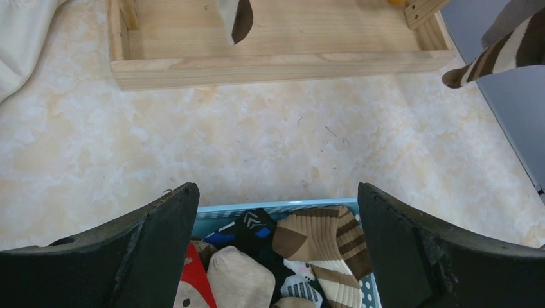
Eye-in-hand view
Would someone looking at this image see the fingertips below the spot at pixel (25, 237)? No.
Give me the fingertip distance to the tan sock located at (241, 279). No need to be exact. About 0.19 m.
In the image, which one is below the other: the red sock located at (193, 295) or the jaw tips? The red sock located at (193, 295).
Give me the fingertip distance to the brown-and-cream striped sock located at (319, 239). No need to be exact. About 0.21 m.
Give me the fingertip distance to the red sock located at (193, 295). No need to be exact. About 0.16 m.
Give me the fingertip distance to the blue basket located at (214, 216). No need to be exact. About 0.19 m.
